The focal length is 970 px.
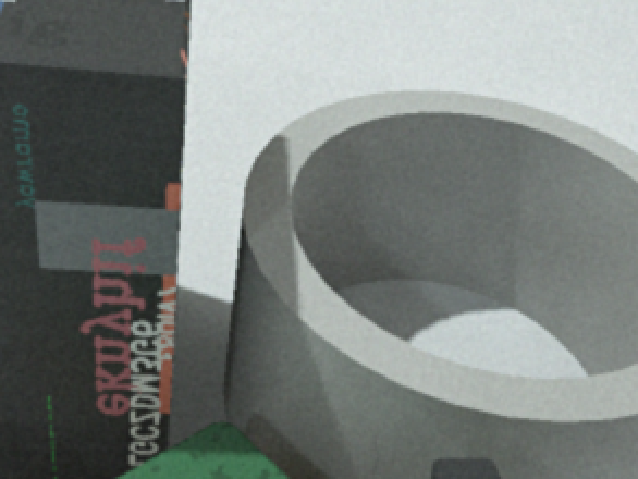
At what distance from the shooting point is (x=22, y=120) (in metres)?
0.127

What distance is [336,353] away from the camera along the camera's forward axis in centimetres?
14.9

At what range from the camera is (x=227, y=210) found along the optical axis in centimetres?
24.9

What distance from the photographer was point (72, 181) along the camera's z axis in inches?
5.28

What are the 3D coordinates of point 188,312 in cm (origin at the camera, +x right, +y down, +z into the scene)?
(-3.0, 1.7, 21.8)

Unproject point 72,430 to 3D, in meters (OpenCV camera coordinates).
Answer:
(-0.043, 0.033, 0.168)

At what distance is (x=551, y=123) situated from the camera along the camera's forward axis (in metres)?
0.210

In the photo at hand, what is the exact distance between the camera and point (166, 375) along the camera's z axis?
0.160 m

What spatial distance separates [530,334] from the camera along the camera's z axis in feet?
0.750

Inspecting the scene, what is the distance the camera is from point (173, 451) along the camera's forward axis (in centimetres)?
15.3

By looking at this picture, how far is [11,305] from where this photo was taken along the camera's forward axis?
14.8cm
